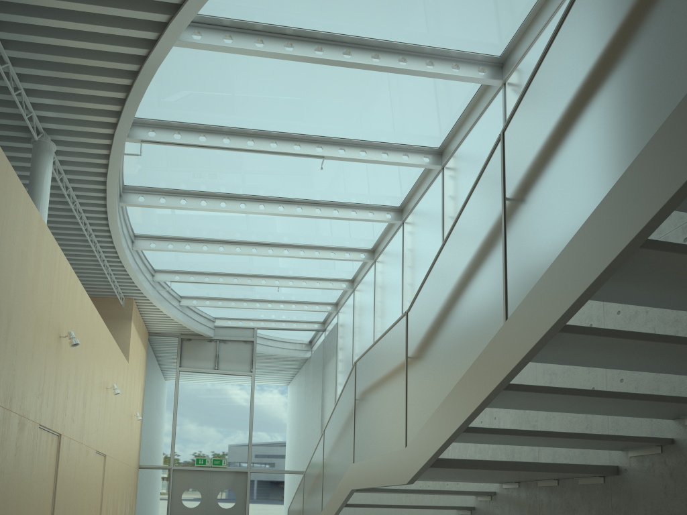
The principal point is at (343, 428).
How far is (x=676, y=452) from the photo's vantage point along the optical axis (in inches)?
142

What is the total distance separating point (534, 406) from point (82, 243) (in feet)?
28.0

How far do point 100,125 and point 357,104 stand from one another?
9.69 ft

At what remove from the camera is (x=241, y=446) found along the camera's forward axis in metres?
15.2

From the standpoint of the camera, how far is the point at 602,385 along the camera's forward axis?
4332mm

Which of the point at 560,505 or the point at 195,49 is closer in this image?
the point at 560,505

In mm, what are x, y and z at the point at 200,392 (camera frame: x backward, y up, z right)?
(-15172, 943, -3813)

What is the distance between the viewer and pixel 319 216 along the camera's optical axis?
9.23 meters

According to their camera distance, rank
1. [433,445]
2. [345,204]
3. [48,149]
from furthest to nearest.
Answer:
[345,204], [48,149], [433,445]

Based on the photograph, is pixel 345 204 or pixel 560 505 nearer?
pixel 560 505

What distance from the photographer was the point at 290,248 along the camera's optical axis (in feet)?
35.6

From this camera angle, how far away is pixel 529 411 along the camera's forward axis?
210 inches

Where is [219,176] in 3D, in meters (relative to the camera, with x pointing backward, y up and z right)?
(-8.32, 3.67, -1.81)

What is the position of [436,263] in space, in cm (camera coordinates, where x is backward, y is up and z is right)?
(-361, 104, 59)

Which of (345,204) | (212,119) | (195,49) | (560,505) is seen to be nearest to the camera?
(560,505)

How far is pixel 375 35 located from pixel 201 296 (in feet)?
28.6

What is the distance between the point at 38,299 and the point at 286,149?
3669mm

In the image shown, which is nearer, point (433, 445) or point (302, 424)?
point (433, 445)

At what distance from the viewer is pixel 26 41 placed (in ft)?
16.9

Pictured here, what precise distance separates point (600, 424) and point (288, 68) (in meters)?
4.99

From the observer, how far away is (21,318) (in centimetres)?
541

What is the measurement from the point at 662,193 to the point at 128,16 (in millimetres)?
4988

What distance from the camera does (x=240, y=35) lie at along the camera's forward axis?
5615 millimetres
